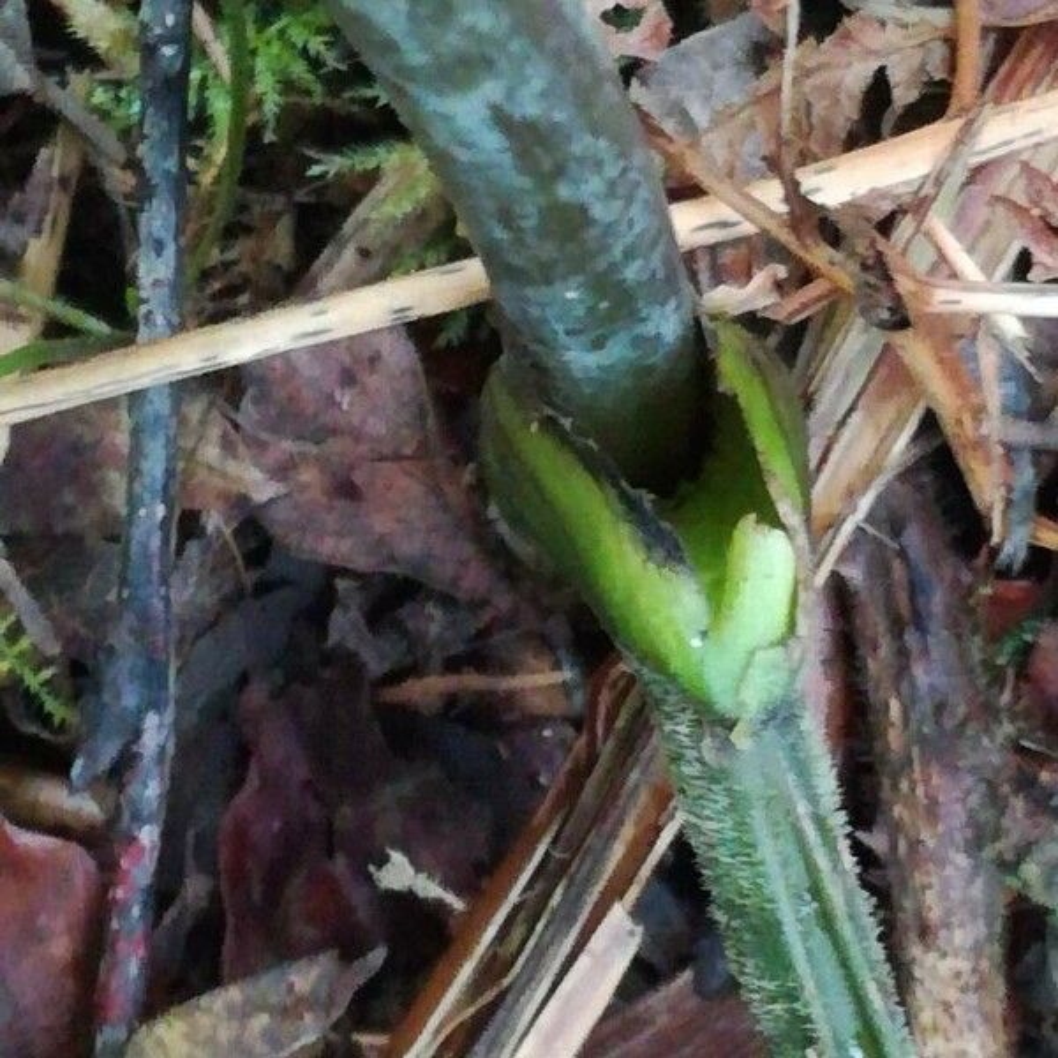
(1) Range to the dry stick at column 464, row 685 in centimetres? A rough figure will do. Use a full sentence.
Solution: Along the camera's viewing axis, the dry stick at column 464, row 685 is 18cm out.
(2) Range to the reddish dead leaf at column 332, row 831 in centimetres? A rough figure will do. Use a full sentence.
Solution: Along the camera's viewing axis, the reddish dead leaf at column 332, row 831 is 18cm out.
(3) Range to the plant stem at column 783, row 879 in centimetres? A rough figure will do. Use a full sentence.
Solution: Along the camera's viewing axis, the plant stem at column 783, row 879 is 15cm out.
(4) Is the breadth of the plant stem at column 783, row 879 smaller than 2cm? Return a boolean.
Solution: true
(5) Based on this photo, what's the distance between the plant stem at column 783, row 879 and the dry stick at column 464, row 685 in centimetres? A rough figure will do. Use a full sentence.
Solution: The actual distance between the plant stem at column 783, row 879 and the dry stick at column 464, row 685 is close to 4cm.
